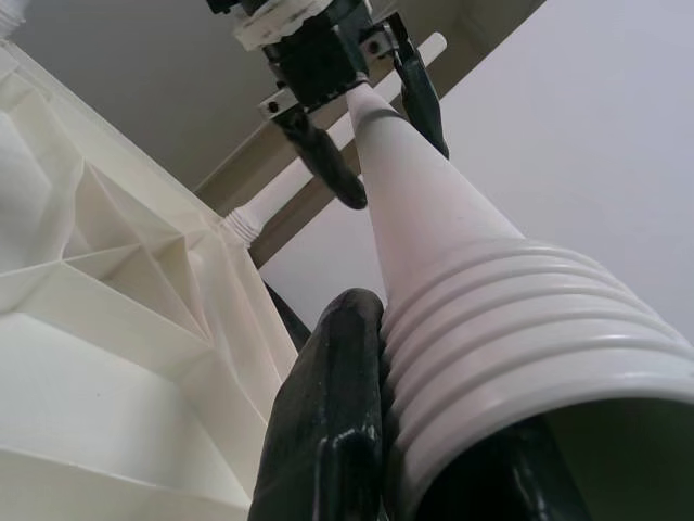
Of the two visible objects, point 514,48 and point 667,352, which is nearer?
point 667,352

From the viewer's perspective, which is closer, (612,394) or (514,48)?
(612,394)

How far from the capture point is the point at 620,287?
6.8cm

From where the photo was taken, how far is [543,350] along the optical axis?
6.3cm

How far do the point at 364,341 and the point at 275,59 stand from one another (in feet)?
0.59

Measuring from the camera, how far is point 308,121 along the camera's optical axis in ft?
0.78

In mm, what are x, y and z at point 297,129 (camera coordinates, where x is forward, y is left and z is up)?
(235, 26, 66)

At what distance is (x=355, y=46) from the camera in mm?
209

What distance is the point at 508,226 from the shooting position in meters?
0.09

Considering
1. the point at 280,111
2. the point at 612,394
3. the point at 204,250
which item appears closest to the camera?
the point at 612,394

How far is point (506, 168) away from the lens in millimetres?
621

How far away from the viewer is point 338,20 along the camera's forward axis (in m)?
0.20

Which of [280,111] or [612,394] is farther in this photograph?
[280,111]

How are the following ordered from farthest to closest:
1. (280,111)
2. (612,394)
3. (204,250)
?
(204,250) → (280,111) → (612,394)

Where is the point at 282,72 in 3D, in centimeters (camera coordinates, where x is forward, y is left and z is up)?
(21.2, 3.1, 8.8)

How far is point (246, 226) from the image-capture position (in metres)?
0.66

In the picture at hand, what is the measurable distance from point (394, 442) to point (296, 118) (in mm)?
197

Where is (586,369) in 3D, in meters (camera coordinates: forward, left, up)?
(0.061, -0.033, -0.016)

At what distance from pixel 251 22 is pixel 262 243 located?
0.54 meters

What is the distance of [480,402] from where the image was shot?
0.06m

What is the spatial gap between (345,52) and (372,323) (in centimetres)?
16.8

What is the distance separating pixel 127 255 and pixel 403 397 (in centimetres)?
26.5

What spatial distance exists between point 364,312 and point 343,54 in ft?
0.54
